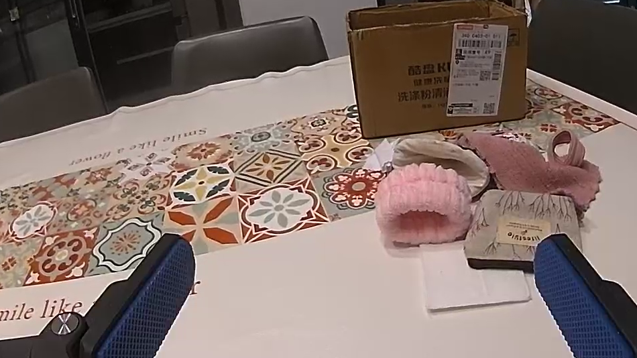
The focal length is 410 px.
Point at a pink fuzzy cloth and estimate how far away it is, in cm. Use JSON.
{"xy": [422, 201], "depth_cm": 32.8}
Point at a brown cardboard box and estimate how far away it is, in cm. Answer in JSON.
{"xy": [408, 77], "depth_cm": 51.3}
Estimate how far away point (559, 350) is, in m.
0.225
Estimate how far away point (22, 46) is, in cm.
138.4
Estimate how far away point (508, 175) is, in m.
0.383
